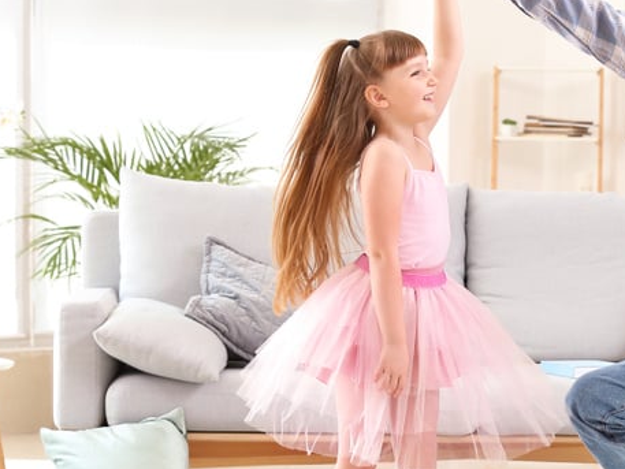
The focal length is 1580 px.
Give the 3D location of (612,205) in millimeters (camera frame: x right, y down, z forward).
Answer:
(892, -86, 4665)

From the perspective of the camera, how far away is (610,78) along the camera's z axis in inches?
291

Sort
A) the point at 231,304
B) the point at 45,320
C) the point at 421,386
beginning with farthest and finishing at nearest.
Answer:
the point at 45,320, the point at 231,304, the point at 421,386

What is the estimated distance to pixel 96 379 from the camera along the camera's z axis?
3.90m

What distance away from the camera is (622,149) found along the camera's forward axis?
7352 mm

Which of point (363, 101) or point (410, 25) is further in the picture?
point (410, 25)

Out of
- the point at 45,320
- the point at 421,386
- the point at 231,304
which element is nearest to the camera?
the point at 421,386

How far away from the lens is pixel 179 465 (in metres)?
3.77

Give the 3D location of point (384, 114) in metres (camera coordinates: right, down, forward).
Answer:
(0.14, -0.23, 2.96)

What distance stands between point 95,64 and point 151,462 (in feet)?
10.9

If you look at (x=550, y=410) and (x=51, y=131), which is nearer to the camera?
(x=550, y=410)

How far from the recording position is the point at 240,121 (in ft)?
23.1

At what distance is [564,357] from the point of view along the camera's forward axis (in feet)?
14.5

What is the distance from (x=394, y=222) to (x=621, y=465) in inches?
25.5

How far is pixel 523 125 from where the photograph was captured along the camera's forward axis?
7333 mm

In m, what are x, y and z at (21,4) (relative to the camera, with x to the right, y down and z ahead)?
(-1.19, -0.94, 6.61)

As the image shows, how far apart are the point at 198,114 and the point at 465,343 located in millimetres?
4122

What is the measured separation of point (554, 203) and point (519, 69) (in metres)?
2.66

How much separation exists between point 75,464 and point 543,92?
13.6 ft

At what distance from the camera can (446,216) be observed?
305 cm

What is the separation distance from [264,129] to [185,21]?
589 millimetres

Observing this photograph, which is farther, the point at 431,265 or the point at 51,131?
the point at 51,131

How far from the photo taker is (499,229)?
15.2 ft
